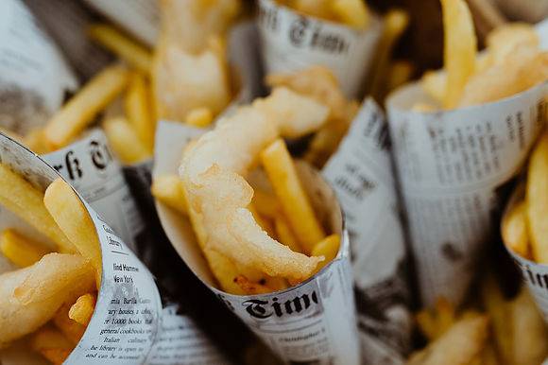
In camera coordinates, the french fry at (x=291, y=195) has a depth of 15.8 inches.
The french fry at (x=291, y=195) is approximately 0.4 inches in width.
